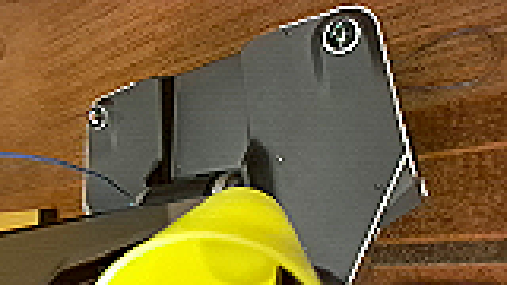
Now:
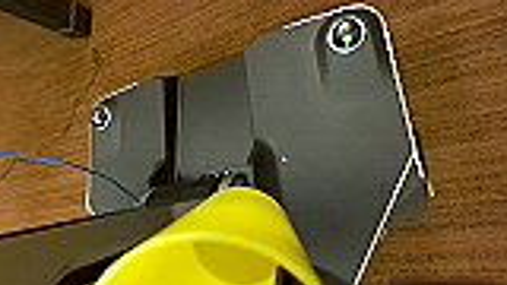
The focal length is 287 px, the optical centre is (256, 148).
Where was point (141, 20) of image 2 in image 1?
out of view
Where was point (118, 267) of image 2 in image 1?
on the gripper
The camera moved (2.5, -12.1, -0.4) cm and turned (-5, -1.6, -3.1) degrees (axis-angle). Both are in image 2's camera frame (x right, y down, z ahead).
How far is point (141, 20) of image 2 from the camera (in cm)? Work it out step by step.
In image 1: out of view, so can't triangulate
Depth ≈ 80.1 cm
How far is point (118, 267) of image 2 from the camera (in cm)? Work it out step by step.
In image 1: it moves with the camera, so can't triangulate
Depth ≈ 9.3 cm
